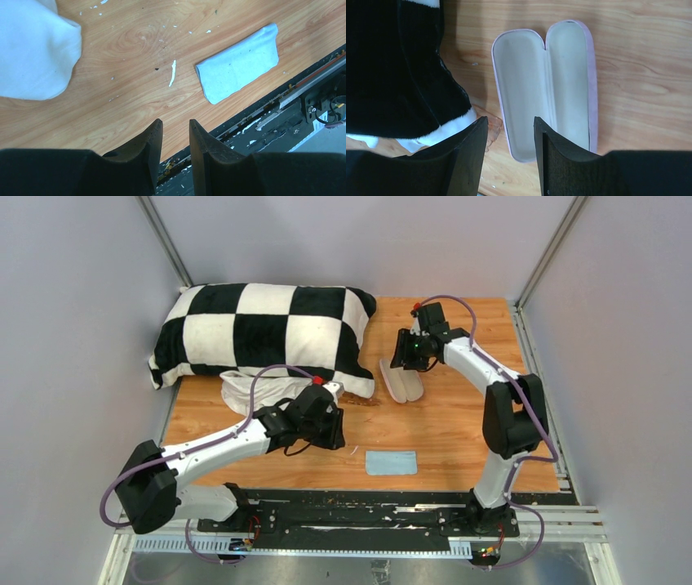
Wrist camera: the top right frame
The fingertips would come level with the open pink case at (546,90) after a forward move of 62mm.
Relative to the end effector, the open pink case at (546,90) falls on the right.
